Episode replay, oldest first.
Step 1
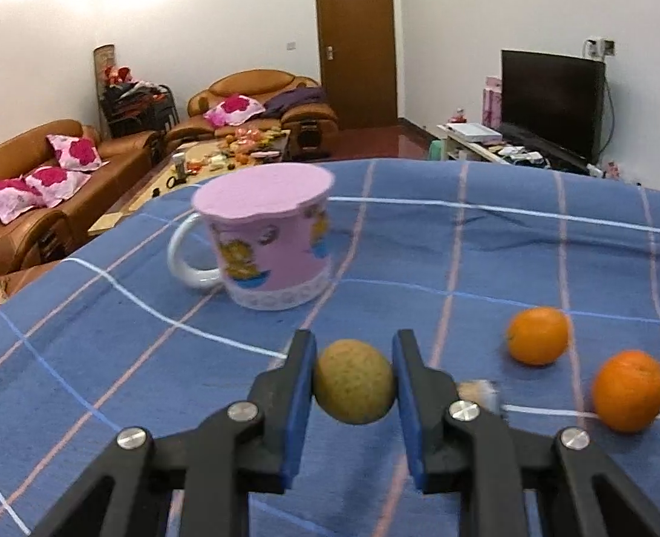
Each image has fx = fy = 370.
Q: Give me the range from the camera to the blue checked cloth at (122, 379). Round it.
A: 21 cm
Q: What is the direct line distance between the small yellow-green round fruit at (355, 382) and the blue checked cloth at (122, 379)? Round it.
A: 18 cm
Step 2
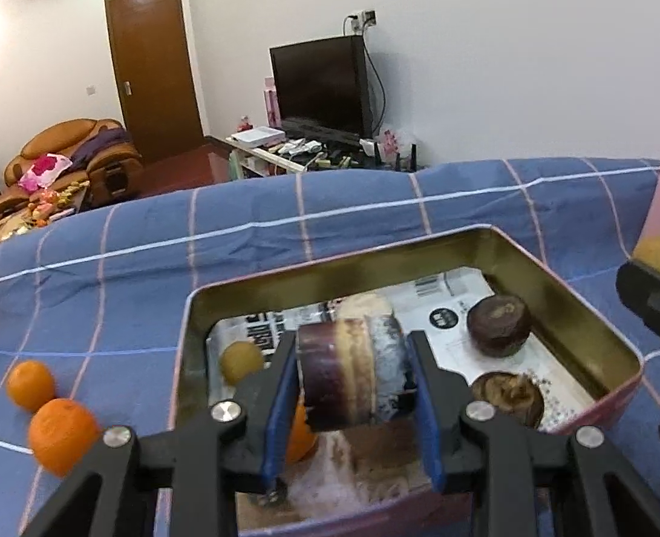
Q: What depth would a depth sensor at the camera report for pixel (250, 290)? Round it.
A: 22 cm
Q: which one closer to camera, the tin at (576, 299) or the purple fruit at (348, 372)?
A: the purple fruit
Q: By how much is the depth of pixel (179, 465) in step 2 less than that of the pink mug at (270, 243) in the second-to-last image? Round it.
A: 18 cm
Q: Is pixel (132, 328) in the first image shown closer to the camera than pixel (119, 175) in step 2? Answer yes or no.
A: yes
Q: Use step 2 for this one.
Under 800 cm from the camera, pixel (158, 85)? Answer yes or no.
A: yes
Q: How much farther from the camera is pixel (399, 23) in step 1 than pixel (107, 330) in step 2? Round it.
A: 332 cm
